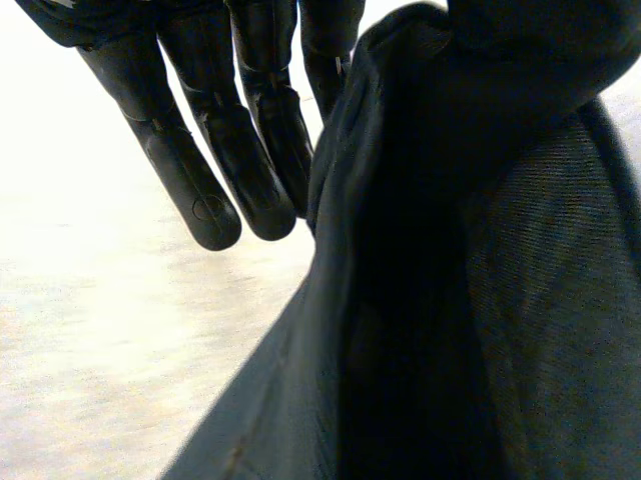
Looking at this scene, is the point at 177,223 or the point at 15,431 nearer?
the point at 15,431

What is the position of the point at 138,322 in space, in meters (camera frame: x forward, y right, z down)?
(0.515, -0.240, 0.104)

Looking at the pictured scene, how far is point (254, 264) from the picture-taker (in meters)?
0.598

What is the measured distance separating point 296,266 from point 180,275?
0.175m

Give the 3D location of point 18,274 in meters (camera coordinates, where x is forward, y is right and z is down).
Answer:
(0.473, -0.368, 0.038)

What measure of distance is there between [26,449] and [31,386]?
0.067 meters

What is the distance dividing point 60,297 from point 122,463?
21.7cm

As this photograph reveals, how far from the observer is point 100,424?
0.472 metres

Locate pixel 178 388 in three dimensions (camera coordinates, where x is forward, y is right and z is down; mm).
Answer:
(516, -188, 192)

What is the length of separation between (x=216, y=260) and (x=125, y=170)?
7.07 inches

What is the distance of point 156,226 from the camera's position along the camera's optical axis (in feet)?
1.812

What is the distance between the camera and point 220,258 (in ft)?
1.901

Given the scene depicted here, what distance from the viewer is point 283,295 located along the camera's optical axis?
60.5 cm

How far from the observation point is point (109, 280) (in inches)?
20.16

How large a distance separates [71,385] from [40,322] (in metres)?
0.085

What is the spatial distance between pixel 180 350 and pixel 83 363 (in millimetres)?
114

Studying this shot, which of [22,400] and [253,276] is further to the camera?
[253,276]

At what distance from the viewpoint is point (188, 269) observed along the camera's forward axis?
55.7 centimetres

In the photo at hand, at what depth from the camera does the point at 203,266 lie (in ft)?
1.858

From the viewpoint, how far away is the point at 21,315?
0.465 metres
